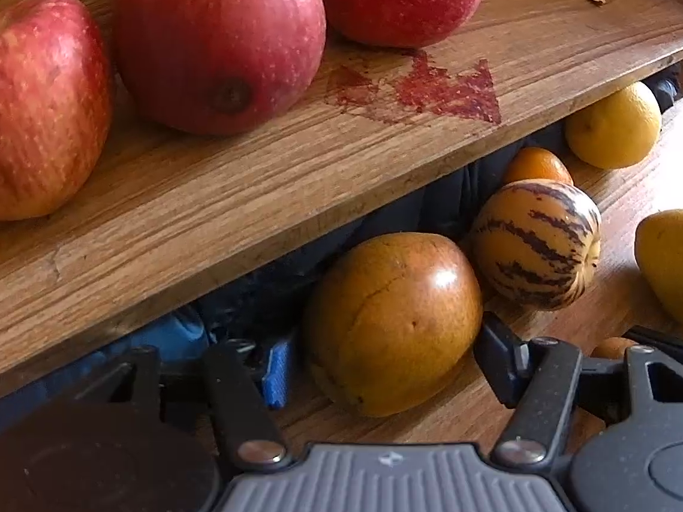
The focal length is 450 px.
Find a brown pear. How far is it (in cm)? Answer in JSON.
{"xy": [394, 321], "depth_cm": 12.2}
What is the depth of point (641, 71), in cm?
19.9
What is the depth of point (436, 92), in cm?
15.6
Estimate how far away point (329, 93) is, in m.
0.149
